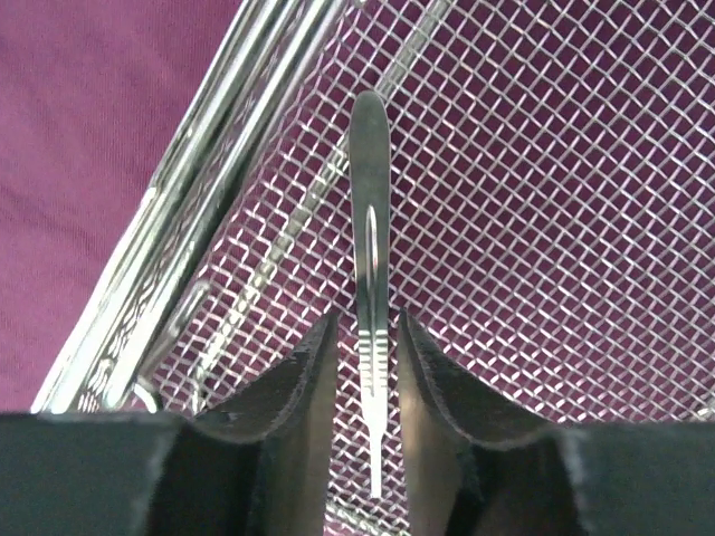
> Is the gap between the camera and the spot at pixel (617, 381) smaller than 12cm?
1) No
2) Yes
1)
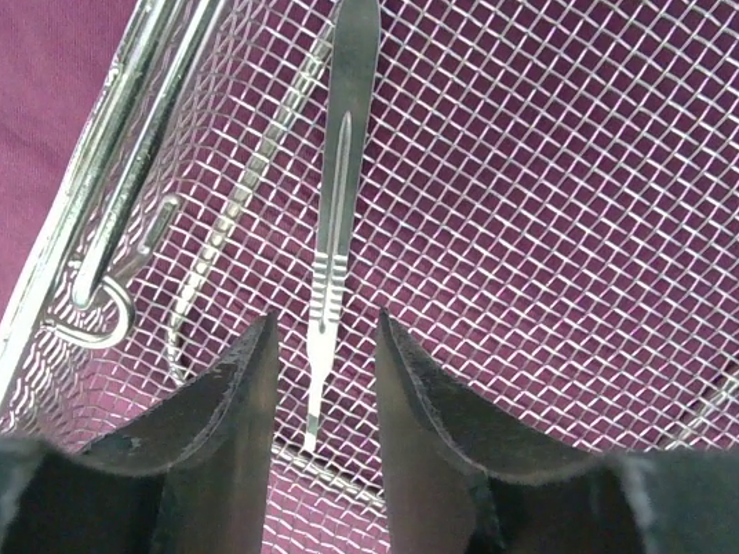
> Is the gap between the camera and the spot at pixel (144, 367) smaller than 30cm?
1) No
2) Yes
2)
